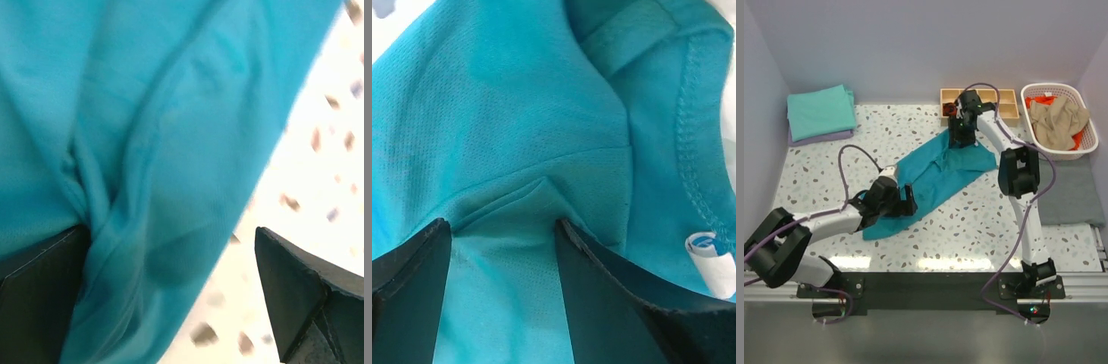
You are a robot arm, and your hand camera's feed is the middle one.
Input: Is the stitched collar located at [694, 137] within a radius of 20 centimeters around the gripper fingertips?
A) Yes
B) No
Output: A)
